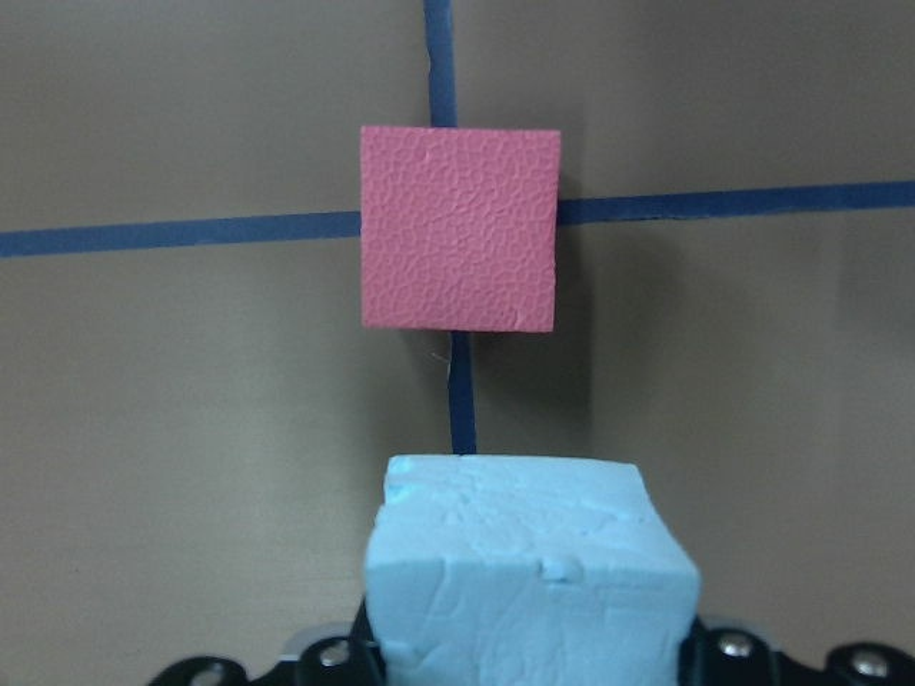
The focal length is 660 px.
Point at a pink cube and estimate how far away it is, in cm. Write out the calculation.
Position in the image: (459, 230)
Edges: (457, 331), (461, 129)
Size in pixels = sqrt((461 - 457)**2 + (331 - 129)**2) = 202 px
Physical size ~ 5.9 cm
Distance from the camera = focal length * physical size / size in pixels = 660 * 5.9 / 202 = 19.3 cm
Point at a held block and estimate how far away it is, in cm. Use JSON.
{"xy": [531, 573], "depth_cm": 11.9}
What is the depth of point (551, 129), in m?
0.252
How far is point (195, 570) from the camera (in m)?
0.280
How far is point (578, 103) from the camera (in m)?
0.251
